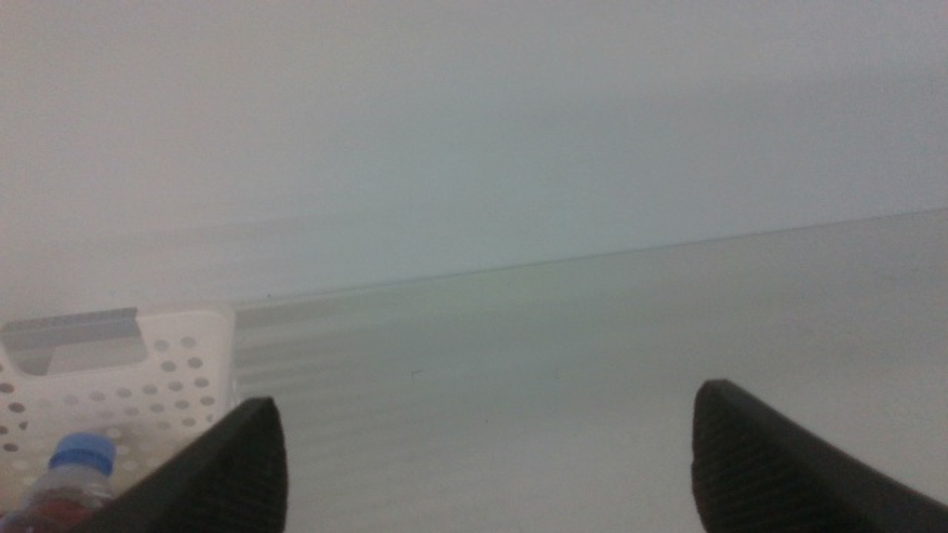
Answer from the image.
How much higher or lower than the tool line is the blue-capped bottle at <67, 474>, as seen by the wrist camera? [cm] down 17.4
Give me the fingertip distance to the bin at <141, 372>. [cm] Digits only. 35.3
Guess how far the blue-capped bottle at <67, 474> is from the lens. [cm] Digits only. 38.1
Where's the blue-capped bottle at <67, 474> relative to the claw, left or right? left
